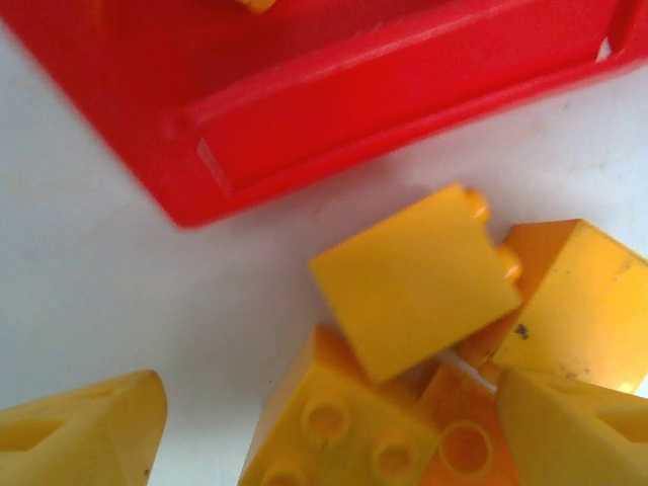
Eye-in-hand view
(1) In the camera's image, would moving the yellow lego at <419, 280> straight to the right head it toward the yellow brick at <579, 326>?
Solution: yes
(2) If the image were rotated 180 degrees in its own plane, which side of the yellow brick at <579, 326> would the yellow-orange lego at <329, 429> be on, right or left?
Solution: right
